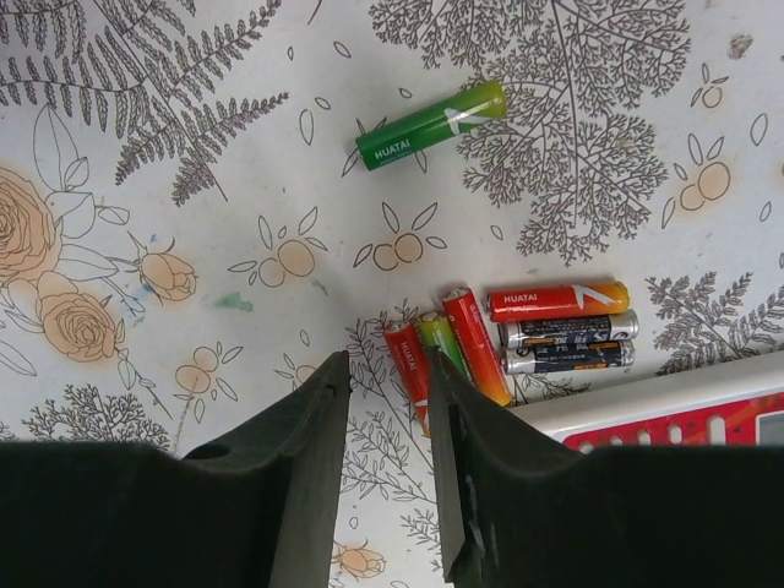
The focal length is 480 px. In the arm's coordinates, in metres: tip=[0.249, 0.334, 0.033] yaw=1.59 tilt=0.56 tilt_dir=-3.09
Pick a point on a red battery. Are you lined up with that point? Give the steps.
Red battery: at (401, 336)
Where the gripper would land: (388, 349)
Gap right in the picture ≈ 0.004 m
Gap up in the picture ≈ 0.005 m
Picture right, in the arm's axes = (cos(yaw), sin(yaw)) = (cos(1.59), sin(1.59)) = (-0.019, 1.000)
Picture up, in the arm's axes = (-sin(yaw), cos(yaw)) = (-1.000, -0.019)
Move = gap right × picture right + gap up × picture up = 0.004 × (-0.019, 1.000) + 0.005 × (-1.000, -0.019) = (-0.005, 0.004) m
New position = tip + move = (0.249, 0.334) + (-0.005, 0.004) = (0.244, 0.338) m
Distance to move = √((-0.005)² + 0.004²) = 0.006 m
Lined up (within 0.02 m)? 0.006 < 0.02, so yes
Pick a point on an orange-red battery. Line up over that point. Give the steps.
Orange-red battery: at (461, 309)
Where the gripper would land: (388, 349)
Gap right in the picture ≈ 0.023 m
Gap up in the picture ≈ 0.015 m
Picture right, in the arm's axes = (cos(yaw), sin(yaw)) = (cos(1.59), sin(1.59)) = (-0.019, 1.000)
Picture up, in the arm's axes = (-sin(yaw), cos(yaw)) = (-1.000, -0.019)
Move = gap right × picture right + gap up × picture up = 0.023 × (-0.019, 1.000) + 0.015 × (-1.000, -0.019) = (-0.015, 0.023) m
New position = tip + move = (0.249, 0.334) + (-0.015, 0.023) = (0.234, 0.357) m
Distance to move = √((-0.015)² + 0.023²) = 0.027 m
Lined up before the move (within 0.02 m)? 0.027 ≥ 0.02, so no
